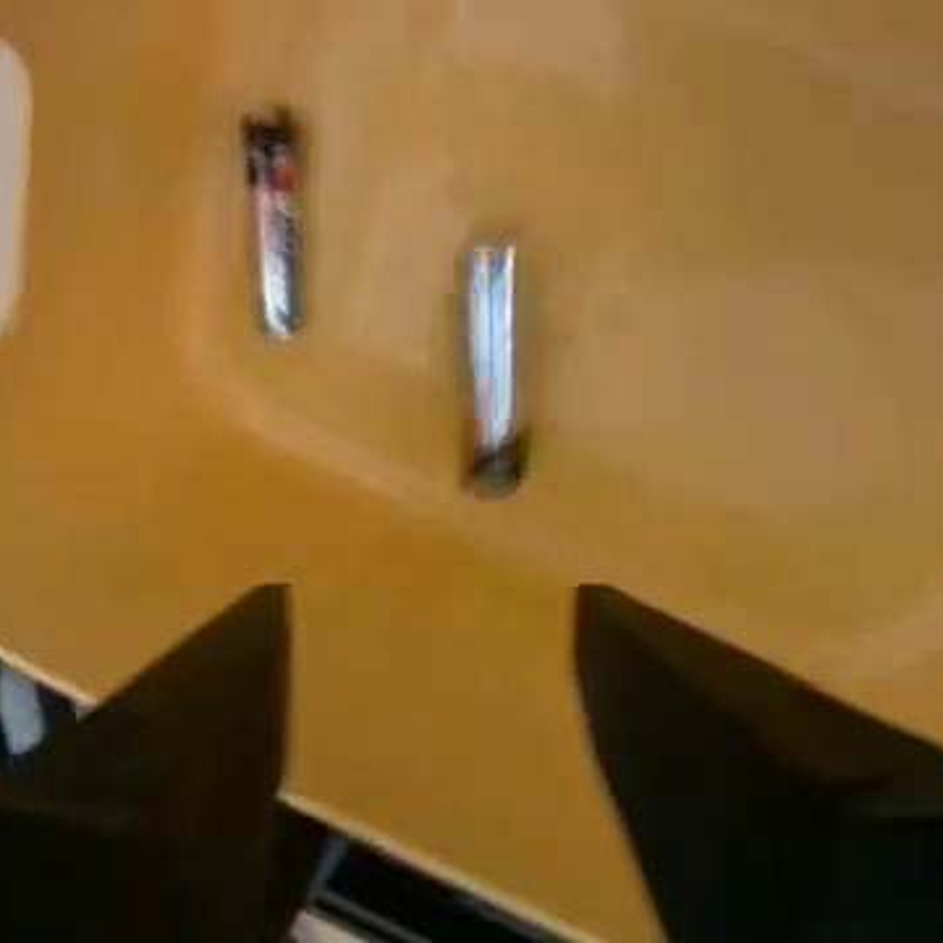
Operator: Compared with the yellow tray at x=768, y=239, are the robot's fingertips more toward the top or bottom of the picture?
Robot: Bottom.
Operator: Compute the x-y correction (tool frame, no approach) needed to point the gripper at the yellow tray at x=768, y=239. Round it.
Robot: 6 cm right; 4 cm up.
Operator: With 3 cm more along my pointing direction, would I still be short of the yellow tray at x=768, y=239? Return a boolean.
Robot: True
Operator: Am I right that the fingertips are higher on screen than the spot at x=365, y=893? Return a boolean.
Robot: True.
